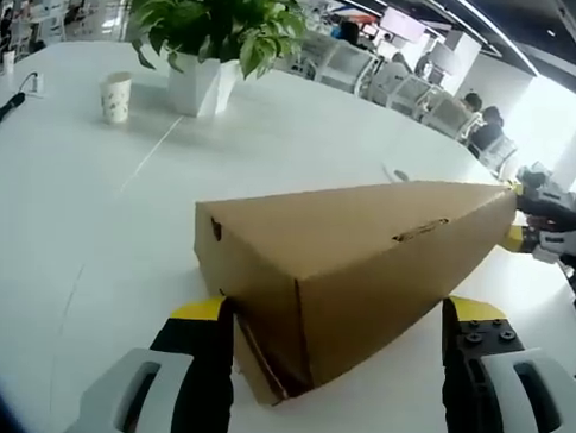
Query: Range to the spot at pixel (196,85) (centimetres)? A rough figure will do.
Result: 40 centimetres
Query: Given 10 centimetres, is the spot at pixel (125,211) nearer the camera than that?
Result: No
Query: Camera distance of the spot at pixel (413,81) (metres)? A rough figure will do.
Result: 2.29 metres
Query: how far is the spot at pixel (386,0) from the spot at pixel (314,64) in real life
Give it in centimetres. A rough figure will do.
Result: 445 centimetres
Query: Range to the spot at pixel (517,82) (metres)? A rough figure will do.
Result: 3.05 metres
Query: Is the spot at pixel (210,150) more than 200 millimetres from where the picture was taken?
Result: Yes
